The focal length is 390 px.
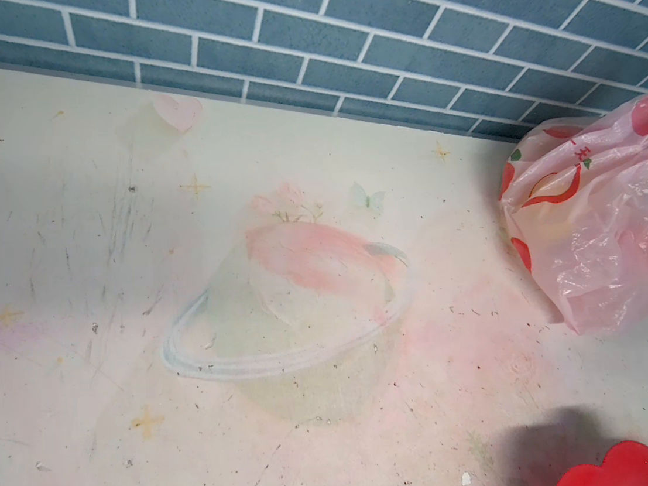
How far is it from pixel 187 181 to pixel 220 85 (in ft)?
0.45

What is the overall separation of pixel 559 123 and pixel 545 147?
74 millimetres

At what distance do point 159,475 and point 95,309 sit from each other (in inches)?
5.47

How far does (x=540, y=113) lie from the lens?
2.133ft

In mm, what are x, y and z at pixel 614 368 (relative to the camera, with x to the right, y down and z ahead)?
(358, 148, 506)

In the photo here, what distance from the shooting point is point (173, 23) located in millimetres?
413

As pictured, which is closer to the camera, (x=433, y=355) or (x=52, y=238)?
(x=52, y=238)

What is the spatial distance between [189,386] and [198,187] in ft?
0.63

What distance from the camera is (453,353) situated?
1.394ft

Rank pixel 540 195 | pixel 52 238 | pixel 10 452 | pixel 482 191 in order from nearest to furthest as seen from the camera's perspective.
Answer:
pixel 10 452
pixel 52 238
pixel 540 195
pixel 482 191

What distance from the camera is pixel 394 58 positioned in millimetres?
511

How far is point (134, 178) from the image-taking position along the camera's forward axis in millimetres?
389

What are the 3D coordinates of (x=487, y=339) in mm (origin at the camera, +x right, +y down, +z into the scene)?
(182, 105, 451)

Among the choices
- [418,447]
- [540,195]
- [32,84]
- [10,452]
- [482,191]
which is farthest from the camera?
[482,191]

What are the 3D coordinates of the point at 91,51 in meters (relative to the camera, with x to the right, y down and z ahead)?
(-0.244, -0.184, 0.413)

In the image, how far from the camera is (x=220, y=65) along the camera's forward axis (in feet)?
1.52

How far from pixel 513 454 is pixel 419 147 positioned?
1.197 feet

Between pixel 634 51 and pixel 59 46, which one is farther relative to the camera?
pixel 634 51

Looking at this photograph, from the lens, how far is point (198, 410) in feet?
1.00

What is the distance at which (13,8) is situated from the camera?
0.37m

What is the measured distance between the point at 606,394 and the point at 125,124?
2.028 feet

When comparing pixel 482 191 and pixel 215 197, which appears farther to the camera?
pixel 482 191

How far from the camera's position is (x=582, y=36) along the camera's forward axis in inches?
21.11
